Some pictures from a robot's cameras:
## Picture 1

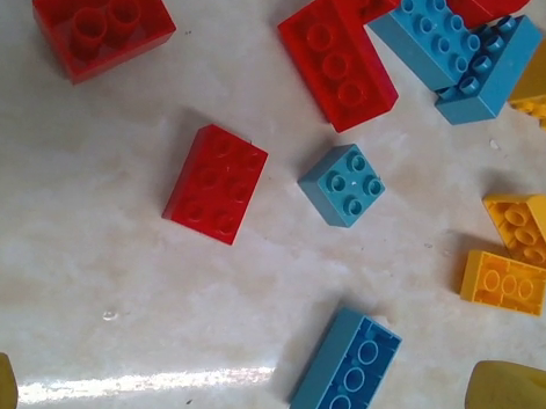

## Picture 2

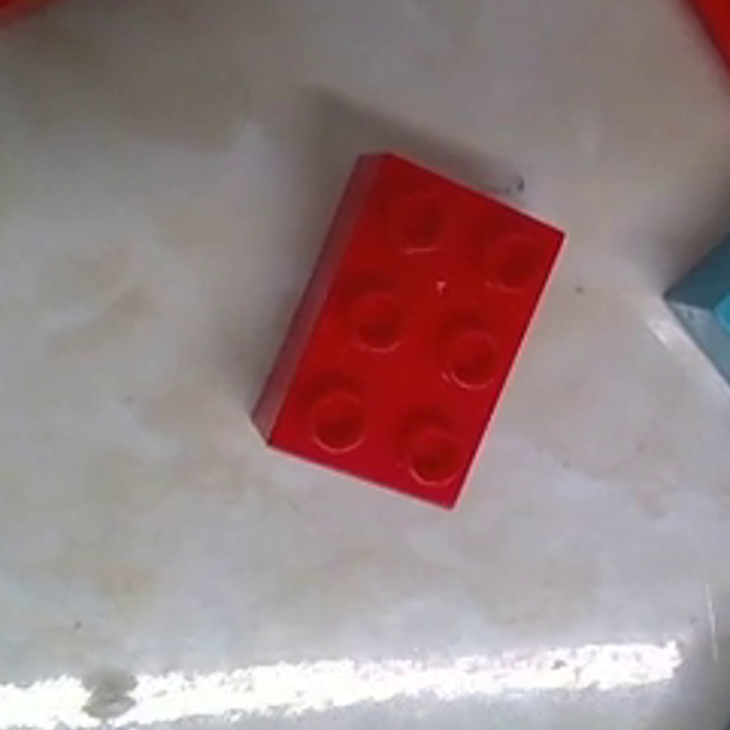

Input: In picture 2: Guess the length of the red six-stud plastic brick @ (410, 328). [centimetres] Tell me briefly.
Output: It's about 4.7cm long.
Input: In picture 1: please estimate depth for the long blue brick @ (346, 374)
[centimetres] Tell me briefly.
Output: Close to 23.7cm.
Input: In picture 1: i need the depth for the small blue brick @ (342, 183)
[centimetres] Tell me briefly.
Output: Around 23.1cm.
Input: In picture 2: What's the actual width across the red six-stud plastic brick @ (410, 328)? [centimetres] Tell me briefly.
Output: Maybe 3.3cm.
